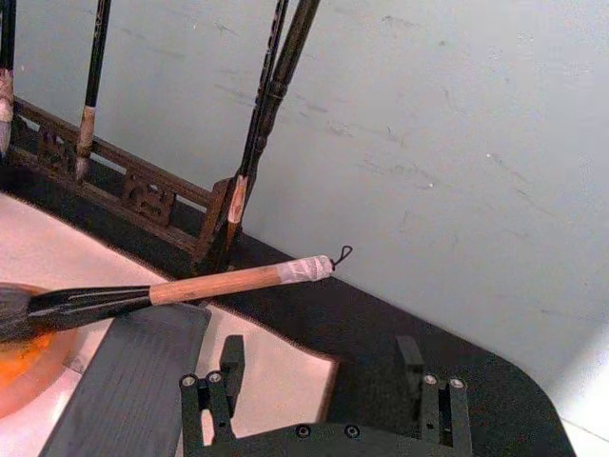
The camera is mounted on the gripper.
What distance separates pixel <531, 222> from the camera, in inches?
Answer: 15.6
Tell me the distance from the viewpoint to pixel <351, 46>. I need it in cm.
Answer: 38.3
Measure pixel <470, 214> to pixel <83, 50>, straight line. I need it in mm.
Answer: 509
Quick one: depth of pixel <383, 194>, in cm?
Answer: 42.9
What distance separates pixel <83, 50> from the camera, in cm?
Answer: 46.8
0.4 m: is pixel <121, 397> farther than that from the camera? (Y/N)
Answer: N
